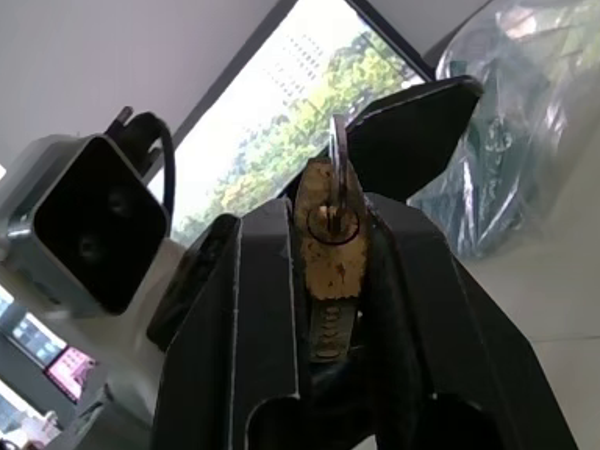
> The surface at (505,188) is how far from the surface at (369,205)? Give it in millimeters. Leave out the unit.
440
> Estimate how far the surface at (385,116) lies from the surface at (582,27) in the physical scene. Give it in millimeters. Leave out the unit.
438
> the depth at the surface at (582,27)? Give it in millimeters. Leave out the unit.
498
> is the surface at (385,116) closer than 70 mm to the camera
No.
